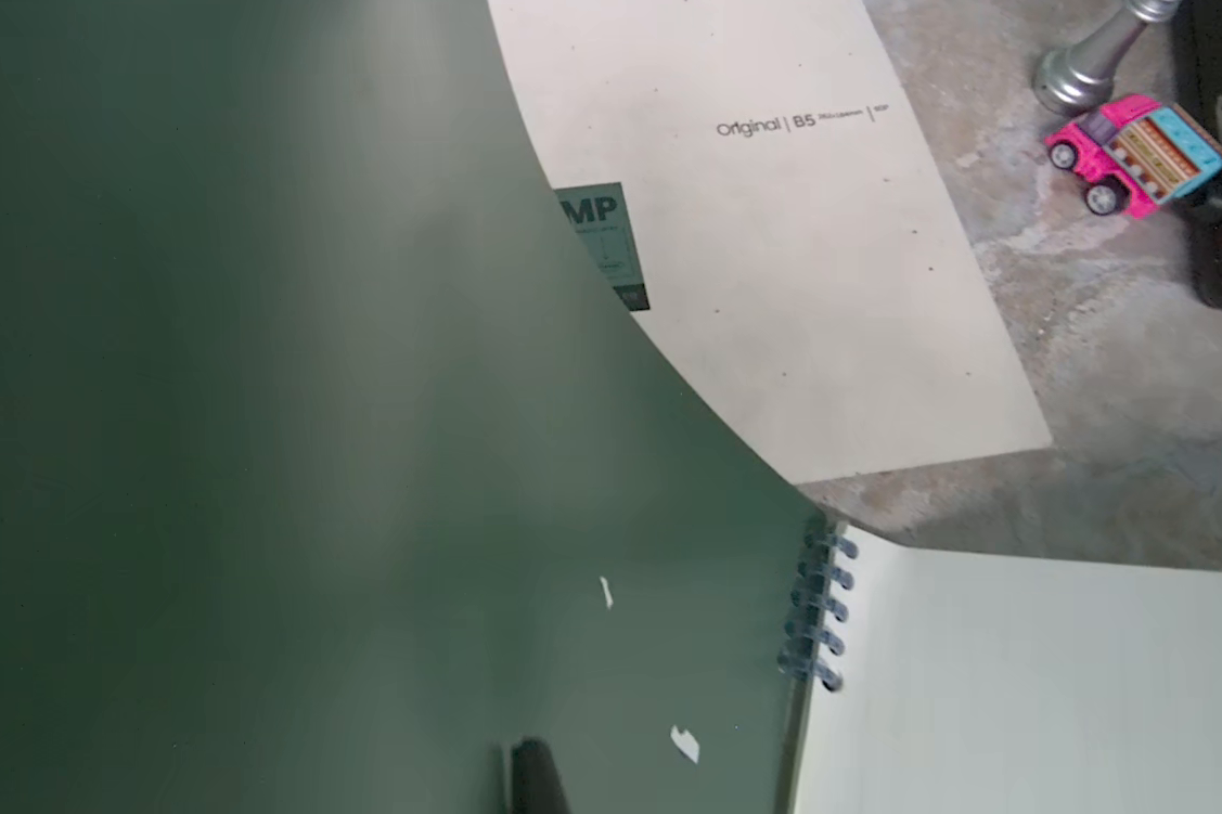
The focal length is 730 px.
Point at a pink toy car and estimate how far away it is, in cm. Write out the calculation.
Location: (1143, 155)
Opposite edges: (1108, 104), (1165, 204)
Size in pixels = √((1165 - 1108)² + (204 - 104)²) = 115 px
True size ≈ 4.2 cm
Depth = focal length · true size / size in pixels = 730 · 4.2 / 115 = 26.7 cm
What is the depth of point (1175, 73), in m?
0.330
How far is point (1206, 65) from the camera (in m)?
0.309
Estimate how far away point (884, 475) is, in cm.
25.8
